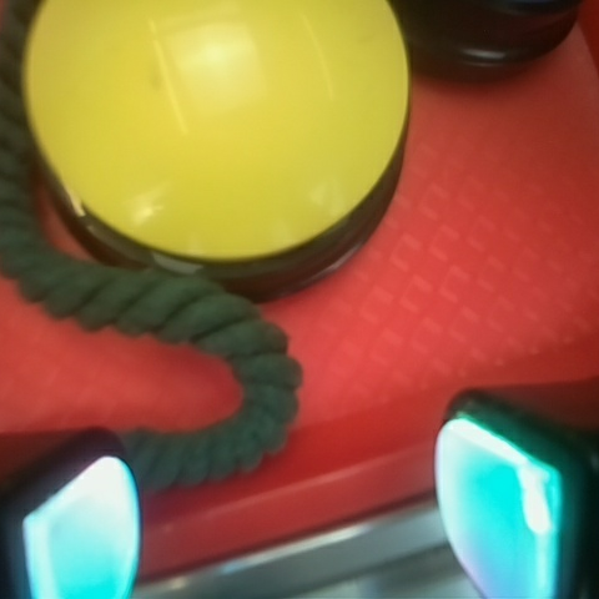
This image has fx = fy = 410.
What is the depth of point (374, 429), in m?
0.102
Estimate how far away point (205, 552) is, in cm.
8.9
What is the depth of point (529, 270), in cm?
11.5
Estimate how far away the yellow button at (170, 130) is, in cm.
7.3
